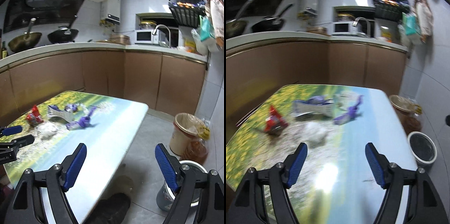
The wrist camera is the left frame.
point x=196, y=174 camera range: 5.5 centimetres.
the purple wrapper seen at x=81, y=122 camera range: 36.3 centimetres.
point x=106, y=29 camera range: 144.1 centimetres.
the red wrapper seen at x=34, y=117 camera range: 37.4 centimetres.
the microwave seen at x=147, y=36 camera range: 132.6 centimetres.
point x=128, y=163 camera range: 72.8 centimetres.
